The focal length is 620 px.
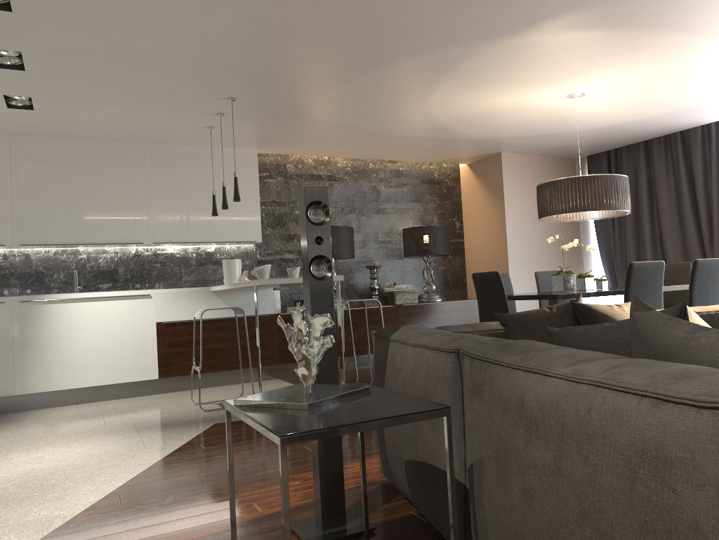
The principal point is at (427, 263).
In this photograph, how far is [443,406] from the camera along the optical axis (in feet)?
5.26

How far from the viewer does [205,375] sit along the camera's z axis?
6.12m

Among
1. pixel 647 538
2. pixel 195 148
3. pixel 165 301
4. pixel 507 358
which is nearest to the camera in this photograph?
pixel 647 538

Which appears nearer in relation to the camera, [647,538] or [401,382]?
[647,538]

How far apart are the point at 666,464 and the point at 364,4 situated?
10.4 ft

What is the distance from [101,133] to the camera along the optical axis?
583cm

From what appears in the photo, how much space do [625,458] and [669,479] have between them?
0.35 ft

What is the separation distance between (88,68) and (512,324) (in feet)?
11.4

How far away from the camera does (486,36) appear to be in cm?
408

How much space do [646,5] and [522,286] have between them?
4.43 meters

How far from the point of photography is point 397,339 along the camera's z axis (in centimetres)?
255

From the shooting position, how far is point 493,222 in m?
7.91

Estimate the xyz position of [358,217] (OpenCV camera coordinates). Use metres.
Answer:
(-0.87, -0.58, 7.76)

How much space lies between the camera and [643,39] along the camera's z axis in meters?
4.30

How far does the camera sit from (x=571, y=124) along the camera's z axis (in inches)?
257

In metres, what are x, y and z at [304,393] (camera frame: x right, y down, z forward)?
(-0.37, 0.38, 1.83)

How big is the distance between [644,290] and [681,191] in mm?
3463

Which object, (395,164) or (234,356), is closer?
(234,356)

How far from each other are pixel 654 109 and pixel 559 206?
1821 millimetres

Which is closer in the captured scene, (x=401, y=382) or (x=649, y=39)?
(x=401, y=382)

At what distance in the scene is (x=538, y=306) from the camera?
7.90 m

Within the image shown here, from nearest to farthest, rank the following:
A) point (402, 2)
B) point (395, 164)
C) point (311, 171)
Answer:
1. point (402, 2)
2. point (311, 171)
3. point (395, 164)

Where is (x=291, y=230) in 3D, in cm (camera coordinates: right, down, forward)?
(-162, -39, 732)
